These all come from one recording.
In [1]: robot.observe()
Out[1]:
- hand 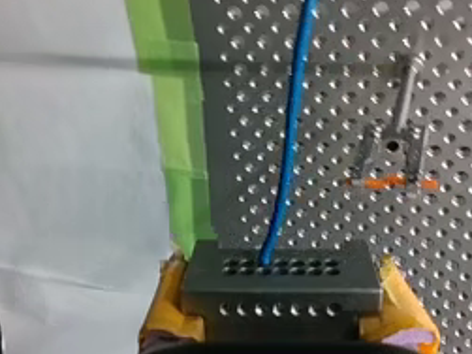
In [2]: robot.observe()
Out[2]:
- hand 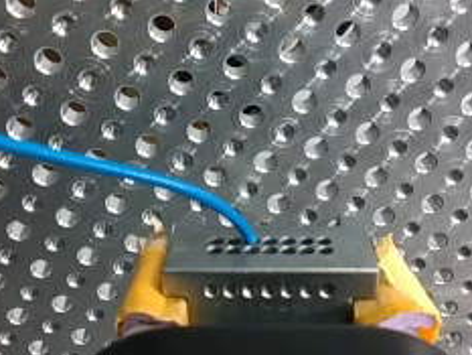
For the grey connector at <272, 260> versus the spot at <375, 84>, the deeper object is the spot at <375, 84>.
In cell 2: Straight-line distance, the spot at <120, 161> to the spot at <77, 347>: 10 centimeters.
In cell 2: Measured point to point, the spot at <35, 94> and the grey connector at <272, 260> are 13 centimeters apart.
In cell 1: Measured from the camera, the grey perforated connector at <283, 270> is 12 centimeters away.
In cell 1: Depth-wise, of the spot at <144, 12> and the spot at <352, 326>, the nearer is the spot at <352, 326>.
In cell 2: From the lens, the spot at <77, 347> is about 28 centimeters away.
